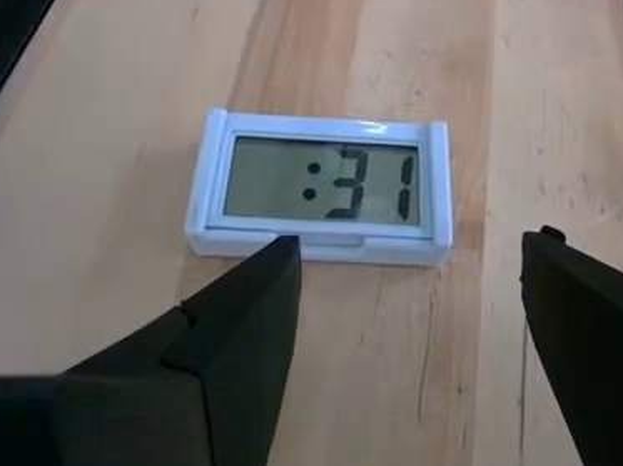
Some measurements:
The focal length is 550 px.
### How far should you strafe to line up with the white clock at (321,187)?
Something like 2.3 cm to the left.

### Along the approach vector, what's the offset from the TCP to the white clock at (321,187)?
3.2 cm more.

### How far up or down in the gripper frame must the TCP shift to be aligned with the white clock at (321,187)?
About 0.4 cm up.

